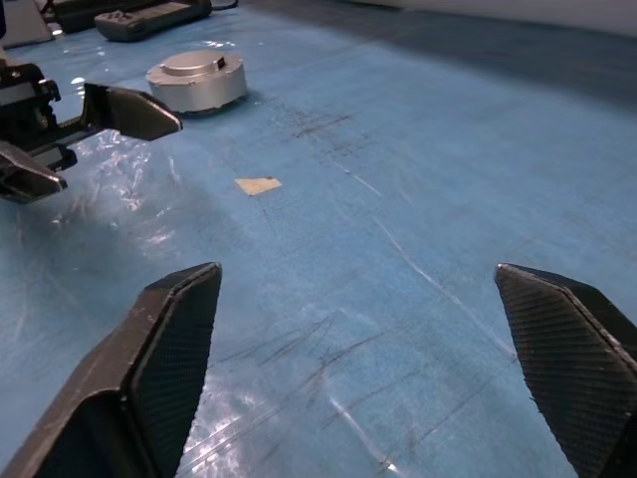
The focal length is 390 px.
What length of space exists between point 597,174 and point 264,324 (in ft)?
0.73

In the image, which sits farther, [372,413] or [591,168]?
[591,168]

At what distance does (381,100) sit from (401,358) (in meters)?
0.26

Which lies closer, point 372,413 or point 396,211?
point 372,413

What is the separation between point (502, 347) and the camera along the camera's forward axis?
0.541 ft

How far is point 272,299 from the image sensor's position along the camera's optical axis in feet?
0.64

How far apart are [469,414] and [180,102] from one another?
0.34m

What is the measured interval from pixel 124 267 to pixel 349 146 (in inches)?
6.96

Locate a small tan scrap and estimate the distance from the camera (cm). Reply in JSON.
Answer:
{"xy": [257, 183], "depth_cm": 27.3}

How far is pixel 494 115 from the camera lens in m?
0.32

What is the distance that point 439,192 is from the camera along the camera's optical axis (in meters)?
0.25

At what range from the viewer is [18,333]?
0.639ft

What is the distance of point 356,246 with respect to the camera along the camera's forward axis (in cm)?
21.8

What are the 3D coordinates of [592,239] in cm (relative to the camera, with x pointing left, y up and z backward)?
(-14.4, 0.1, -20.5)

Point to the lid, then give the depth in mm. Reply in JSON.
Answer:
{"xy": [197, 79], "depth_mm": 356}

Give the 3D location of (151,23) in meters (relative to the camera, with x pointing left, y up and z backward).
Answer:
(0.283, 0.373, -0.665)

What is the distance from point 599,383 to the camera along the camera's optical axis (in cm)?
6.6

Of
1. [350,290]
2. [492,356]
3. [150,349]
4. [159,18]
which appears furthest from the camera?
[159,18]

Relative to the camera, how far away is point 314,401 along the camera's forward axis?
6.11 inches
